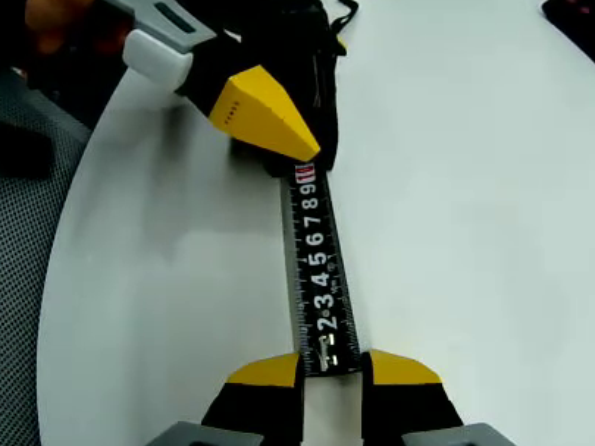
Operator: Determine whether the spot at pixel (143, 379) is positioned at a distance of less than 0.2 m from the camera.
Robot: yes
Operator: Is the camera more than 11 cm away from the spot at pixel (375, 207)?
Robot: yes
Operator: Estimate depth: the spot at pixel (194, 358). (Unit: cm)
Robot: 14.0 cm
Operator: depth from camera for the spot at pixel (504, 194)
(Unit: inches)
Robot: 5.9 in
